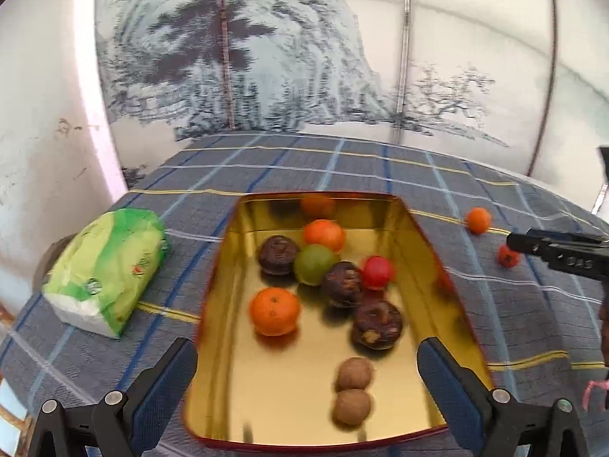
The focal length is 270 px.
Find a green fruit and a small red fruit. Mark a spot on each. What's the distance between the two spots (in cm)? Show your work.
Green fruit: pixel (315, 260), depth ≈ 22.4 cm
Small red fruit: pixel (378, 270), depth ≈ 22.7 cm
Difference across the image ≈ 5.6 cm
Depth difference = 22.7 - 22.4 = 0.3 cm
Distance = √(difference across the image² + depth difference²) = √(5.6² + 0.3²) = 5.6 cm
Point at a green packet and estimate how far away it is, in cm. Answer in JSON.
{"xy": [100, 274], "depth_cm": 18.5}
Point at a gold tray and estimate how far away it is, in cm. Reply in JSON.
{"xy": [257, 392], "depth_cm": 17.0}
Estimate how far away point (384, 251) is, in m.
0.284
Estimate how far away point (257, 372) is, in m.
0.182
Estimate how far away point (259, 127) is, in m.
0.710
